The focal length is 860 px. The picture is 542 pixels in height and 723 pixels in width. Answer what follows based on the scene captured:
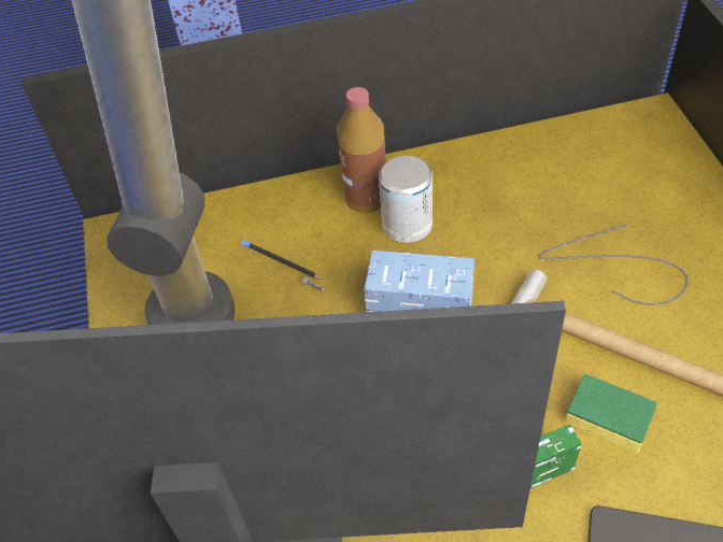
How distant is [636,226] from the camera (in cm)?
123.6

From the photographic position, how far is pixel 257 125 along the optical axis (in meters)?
1.326

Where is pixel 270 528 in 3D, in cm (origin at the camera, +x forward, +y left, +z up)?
(85.1, 9.0, -25.5)

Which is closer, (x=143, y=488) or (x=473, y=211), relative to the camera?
(x=143, y=488)

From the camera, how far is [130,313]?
1198 millimetres

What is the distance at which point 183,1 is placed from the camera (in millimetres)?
1769

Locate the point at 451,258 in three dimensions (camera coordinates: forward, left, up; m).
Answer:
(1.132, -0.119, 0.016)

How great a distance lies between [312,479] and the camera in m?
0.768

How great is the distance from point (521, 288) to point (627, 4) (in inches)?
20.02

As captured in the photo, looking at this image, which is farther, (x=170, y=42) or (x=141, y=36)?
(x=170, y=42)

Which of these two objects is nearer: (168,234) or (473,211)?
(168,234)

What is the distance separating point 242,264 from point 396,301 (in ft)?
0.832

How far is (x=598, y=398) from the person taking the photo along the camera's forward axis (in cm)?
103.0

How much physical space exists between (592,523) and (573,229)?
449 millimetres

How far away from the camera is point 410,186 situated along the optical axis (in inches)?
45.80

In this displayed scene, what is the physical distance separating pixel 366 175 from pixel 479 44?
0.285 m

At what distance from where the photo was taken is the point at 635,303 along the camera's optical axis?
1150 mm

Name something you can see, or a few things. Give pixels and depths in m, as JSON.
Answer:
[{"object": "bottle", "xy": [360, 152], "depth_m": 1.192}, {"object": "box", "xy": [417, 282], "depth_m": 1.111}, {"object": "sponge", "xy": [611, 412], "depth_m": 1.017}, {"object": "pencil", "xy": [281, 259], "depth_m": 1.231}]
